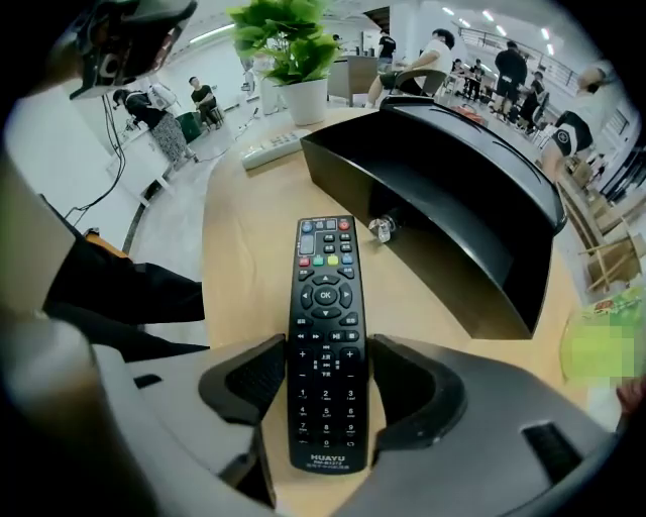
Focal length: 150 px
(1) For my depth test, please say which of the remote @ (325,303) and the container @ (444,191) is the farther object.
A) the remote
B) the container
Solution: B) the container
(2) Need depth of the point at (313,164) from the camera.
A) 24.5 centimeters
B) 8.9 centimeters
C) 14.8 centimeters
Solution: C) 14.8 centimeters
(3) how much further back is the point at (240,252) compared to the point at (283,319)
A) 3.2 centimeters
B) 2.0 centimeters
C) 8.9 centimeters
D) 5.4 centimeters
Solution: A) 3.2 centimeters
